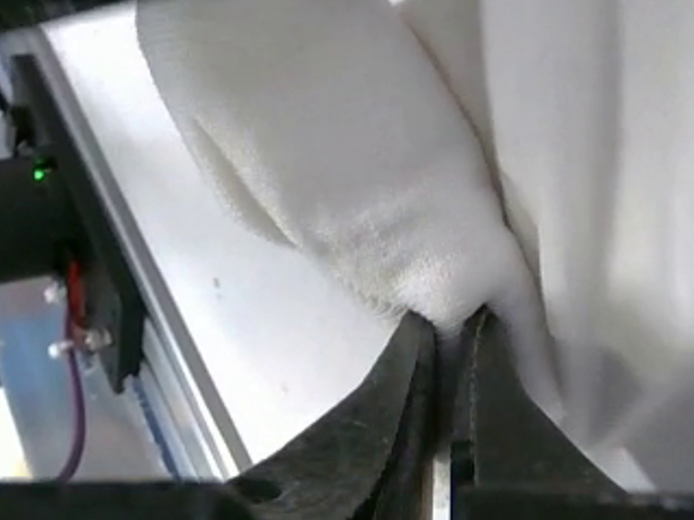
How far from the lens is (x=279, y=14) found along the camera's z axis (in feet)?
0.444

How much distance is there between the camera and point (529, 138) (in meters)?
0.136

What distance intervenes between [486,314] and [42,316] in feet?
1.863

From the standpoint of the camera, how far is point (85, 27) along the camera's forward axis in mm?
395

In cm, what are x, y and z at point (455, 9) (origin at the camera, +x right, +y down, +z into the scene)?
(1.9, -4.5, 15.0)

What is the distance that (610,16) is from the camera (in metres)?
0.120

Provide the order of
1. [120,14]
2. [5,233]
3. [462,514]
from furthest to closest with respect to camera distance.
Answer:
[5,233] → [120,14] → [462,514]

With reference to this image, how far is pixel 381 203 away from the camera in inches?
5.48

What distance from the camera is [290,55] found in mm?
136

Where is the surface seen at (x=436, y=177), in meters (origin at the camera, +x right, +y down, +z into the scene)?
(0.015, -0.014, 0.141)

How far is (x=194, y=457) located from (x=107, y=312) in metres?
0.086

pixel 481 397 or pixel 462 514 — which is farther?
pixel 481 397

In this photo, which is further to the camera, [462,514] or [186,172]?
[186,172]

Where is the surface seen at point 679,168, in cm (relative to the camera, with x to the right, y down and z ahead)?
(4.7, -1.3, 11.6)

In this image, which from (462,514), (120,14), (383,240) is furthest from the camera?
(120,14)

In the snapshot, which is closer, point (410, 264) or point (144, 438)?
point (410, 264)

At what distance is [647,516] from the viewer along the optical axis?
0.032 metres

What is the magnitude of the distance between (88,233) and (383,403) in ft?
1.093

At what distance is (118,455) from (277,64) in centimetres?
41.0

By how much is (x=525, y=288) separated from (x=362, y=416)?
0.055m

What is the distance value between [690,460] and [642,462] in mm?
11

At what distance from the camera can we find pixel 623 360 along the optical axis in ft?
0.443

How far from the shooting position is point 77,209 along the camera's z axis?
422mm
